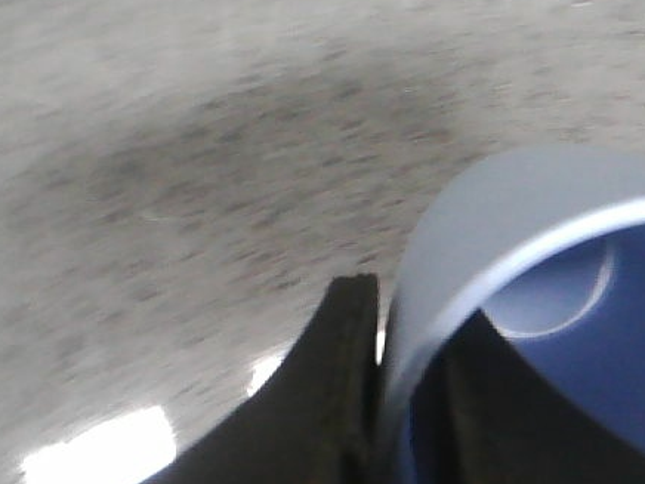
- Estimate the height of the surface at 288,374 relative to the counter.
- ~6 in
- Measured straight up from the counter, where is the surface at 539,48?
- ~0 in
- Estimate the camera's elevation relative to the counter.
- ~9 in
